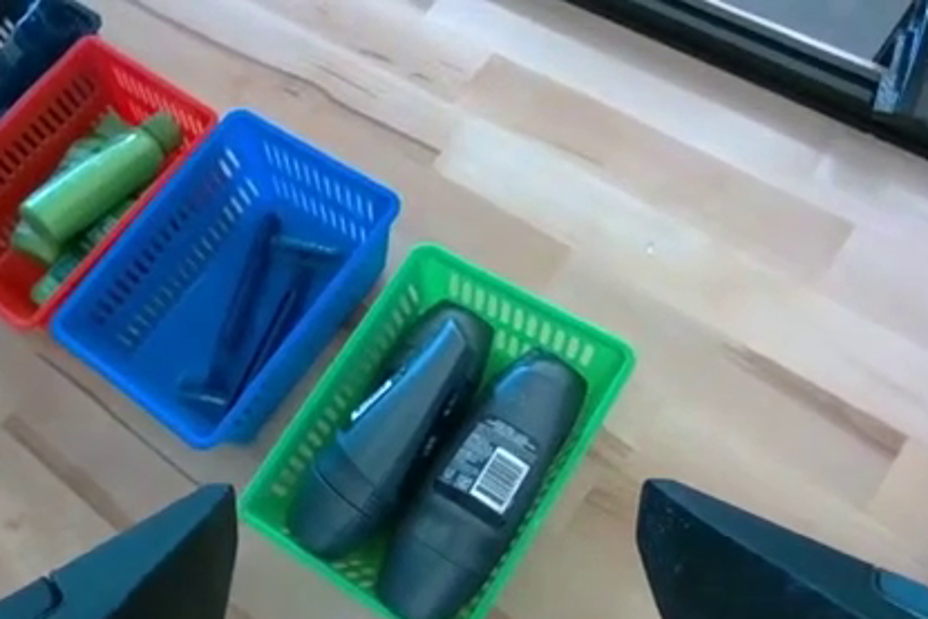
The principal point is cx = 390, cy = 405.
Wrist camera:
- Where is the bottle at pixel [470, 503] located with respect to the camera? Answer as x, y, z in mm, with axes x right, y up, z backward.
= (32, -40, -287)
